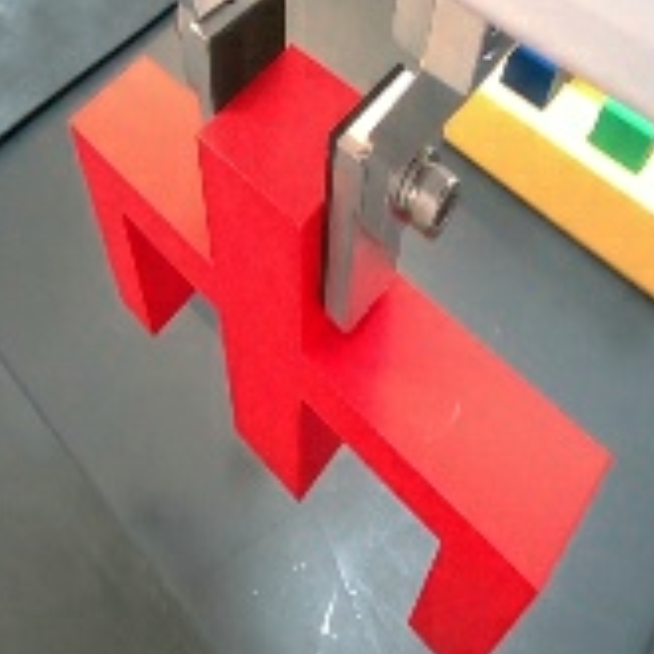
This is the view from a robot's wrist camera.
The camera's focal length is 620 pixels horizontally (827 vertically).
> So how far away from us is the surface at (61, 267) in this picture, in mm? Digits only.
464
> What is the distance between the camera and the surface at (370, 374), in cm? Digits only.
14
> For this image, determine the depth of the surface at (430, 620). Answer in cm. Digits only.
17
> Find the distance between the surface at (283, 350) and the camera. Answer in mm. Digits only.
149
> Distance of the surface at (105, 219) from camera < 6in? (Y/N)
N.
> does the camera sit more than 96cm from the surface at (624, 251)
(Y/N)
N.
